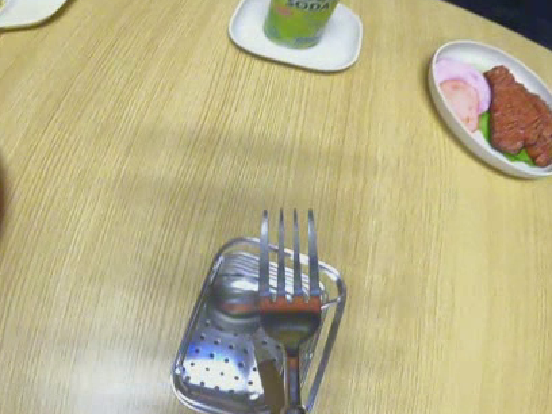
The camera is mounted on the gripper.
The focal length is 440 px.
Question: Between the spoon at (x=237, y=298) and the spot at pixel (x=218, y=68), which is at greater depth?
Answer: the spot at pixel (x=218, y=68)

Question: What's the depth of the spot at pixel (x=482, y=248) in this frame?
Answer: 367 mm

Question: Tell me whether the spot at pixel (x=332, y=41) is closer to the camera than the perforated metal cutlery holder at (x=219, y=371). Reply YES or NO.
Answer: NO

Question: Depth reading at the spot at pixel (x=376, y=387)?
Answer: 298 mm

